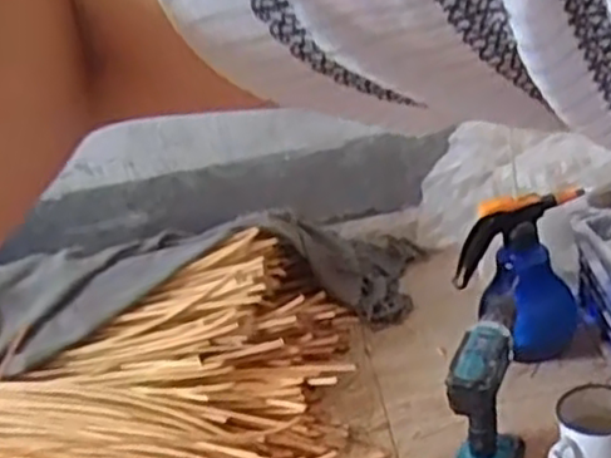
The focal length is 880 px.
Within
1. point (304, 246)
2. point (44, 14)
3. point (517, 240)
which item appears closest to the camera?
point (44, 14)

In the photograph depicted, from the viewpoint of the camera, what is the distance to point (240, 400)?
1.227 meters

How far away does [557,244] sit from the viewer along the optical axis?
1.330 metres

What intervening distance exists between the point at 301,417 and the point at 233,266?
263mm

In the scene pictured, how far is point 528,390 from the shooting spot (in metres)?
1.205

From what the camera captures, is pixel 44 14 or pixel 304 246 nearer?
pixel 44 14

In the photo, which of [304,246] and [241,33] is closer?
[241,33]

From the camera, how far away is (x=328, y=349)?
1303 millimetres

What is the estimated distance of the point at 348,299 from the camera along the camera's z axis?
4.799ft

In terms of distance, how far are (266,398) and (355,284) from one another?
302 mm

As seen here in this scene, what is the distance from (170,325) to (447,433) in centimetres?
43.3

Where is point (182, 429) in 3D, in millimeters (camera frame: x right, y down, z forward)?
(-160, 263, 1160)

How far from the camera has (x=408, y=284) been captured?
147.3 cm

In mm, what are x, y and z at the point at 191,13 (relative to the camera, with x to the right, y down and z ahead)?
(-34, -64, 272)

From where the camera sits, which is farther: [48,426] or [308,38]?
[48,426]

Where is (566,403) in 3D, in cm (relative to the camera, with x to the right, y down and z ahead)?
(32.7, 21.8, 108.0)

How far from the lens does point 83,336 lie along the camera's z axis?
1307 mm

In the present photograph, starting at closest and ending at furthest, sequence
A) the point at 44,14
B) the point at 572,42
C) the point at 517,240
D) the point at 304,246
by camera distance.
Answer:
the point at 572,42 < the point at 44,14 < the point at 517,240 < the point at 304,246

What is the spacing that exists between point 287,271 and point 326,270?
0.065 meters

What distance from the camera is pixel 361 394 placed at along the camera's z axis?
1.256 meters

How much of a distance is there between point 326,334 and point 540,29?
1093 millimetres

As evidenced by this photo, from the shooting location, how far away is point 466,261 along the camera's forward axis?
1.196m

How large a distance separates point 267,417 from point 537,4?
1.024 m
